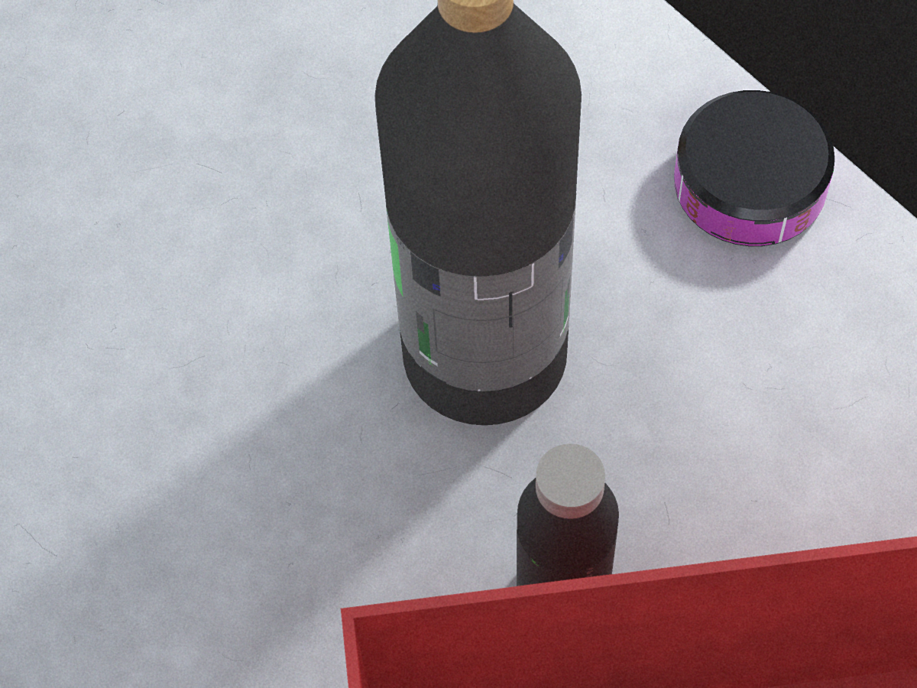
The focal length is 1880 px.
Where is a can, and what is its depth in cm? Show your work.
Pixel: (753, 167)
Edge pixels: (676, 157), (830, 179)
Size in the image = √((830 - 676)² + (179 - 157)²) = 156 px
True size ≈ 8.3 cm
Depth = focal length · true size / size in the image = 1880 · 8.3 / 156 = 100.0 cm
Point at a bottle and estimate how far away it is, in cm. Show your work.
Pixel: (566, 519)
Edge pixels: (517, 514), (618, 514)
Size in the image = 618 - 517 = 101 px
True size ≈ 4.5 cm
Depth = focal length · true size / size in the image = 1880 · 4.5 / 101 = 83.8 cm
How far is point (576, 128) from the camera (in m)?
0.79
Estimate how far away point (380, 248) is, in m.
1.03
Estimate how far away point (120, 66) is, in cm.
109.7
